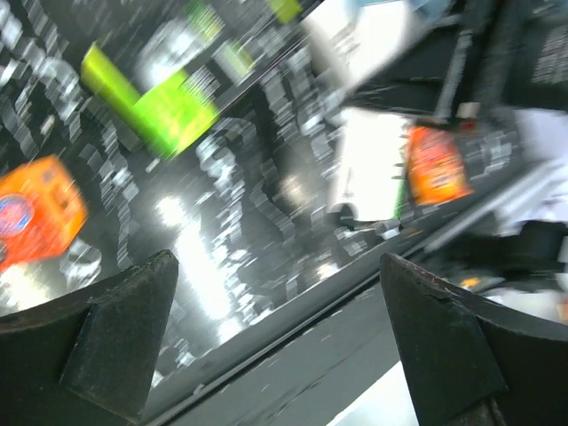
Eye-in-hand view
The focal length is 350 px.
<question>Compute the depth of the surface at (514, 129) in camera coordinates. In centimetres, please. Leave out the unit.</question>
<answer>61.6</answer>
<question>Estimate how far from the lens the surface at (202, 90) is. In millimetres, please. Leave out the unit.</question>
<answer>304</answer>
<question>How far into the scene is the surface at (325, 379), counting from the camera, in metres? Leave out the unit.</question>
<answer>0.420</answer>
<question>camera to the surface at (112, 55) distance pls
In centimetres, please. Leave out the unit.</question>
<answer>27.1</answer>
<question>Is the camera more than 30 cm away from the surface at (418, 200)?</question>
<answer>yes</answer>
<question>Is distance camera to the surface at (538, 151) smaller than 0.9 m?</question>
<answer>yes</answer>
